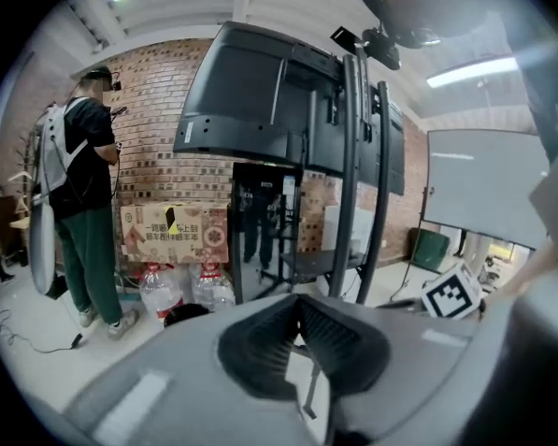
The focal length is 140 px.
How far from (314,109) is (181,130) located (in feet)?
1.39

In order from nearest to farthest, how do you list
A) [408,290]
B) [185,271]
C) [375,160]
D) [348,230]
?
[348,230]
[375,160]
[185,271]
[408,290]

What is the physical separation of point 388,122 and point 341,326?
2.310 ft

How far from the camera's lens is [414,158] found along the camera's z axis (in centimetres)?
153.0

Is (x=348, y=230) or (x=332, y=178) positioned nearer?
(x=348, y=230)

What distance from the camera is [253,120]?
36.1 cm

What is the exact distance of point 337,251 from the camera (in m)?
0.43

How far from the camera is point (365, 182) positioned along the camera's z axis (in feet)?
1.74

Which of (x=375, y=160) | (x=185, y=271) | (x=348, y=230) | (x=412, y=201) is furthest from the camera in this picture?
(x=412, y=201)

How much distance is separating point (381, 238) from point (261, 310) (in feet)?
1.94

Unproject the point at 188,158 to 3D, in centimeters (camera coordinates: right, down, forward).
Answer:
(-67.0, -47.4, 90.5)

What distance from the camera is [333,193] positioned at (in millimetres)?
1244

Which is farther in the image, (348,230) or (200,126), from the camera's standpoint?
(348,230)

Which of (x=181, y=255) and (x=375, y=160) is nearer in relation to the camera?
(x=375, y=160)

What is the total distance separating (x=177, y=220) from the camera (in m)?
0.61

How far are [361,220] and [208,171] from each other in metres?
1.20

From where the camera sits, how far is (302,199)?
3.901ft

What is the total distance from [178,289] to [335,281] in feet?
2.86

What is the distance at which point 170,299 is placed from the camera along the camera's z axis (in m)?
0.65

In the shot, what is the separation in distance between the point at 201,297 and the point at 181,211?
1.488 ft

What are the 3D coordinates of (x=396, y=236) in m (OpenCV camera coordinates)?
(1.710, 0.184, 1.662)

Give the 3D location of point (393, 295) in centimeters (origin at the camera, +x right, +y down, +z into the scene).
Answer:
(112.1, 72.7, 104.8)

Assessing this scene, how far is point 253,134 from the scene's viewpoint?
356 millimetres
